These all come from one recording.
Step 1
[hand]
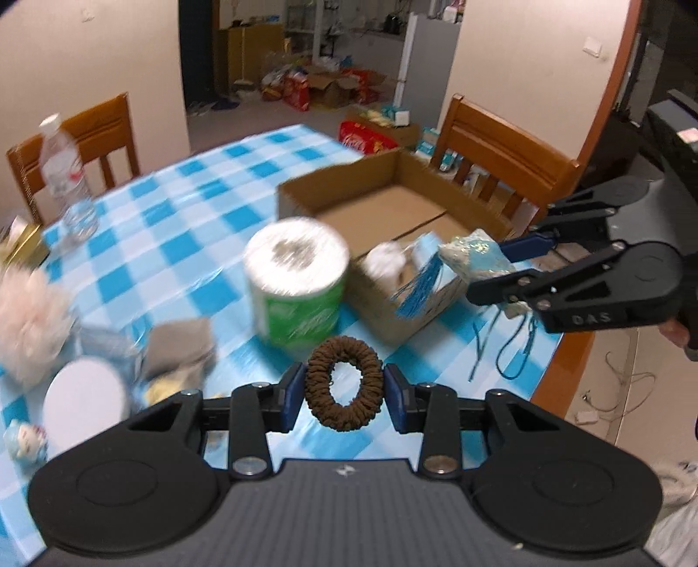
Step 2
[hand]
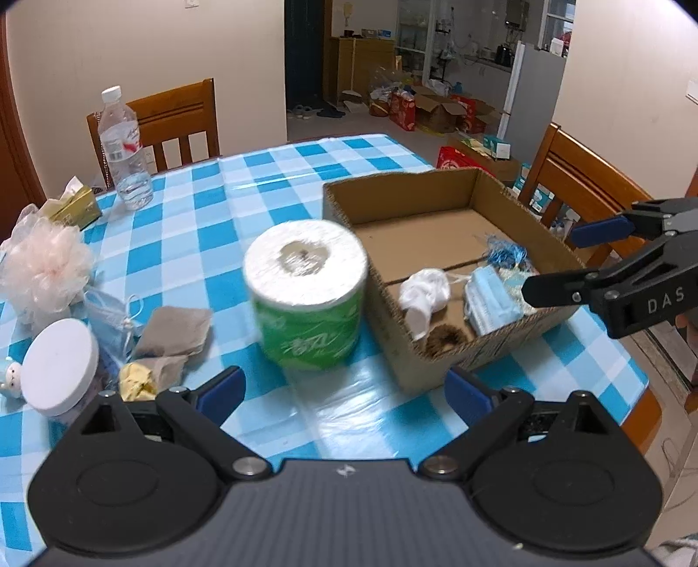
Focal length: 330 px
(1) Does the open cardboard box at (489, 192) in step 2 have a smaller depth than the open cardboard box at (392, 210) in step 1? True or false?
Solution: True
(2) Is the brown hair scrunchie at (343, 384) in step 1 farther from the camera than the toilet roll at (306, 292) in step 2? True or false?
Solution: True
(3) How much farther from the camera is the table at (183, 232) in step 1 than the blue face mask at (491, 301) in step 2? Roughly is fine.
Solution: 14 cm
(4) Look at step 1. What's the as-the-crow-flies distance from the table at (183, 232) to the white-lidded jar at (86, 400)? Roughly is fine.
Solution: 31 cm
